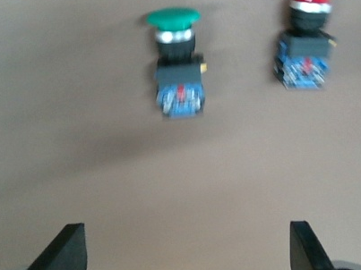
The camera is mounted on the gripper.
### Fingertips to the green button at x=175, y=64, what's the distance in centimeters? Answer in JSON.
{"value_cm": 12.6}

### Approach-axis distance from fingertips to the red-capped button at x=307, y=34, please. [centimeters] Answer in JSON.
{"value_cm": 10.7}

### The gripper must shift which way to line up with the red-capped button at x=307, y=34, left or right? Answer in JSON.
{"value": "right"}

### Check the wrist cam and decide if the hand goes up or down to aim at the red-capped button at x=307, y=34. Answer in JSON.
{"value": "up"}

